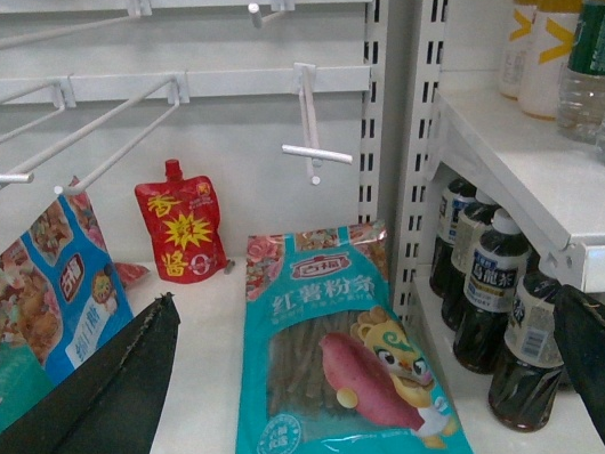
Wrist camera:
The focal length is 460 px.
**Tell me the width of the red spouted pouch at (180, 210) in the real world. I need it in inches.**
roughly 3.7 in

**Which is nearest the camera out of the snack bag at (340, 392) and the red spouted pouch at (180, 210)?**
The snack bag is closest.

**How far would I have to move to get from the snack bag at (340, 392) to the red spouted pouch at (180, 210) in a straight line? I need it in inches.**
Somewhere around 12.2 in.

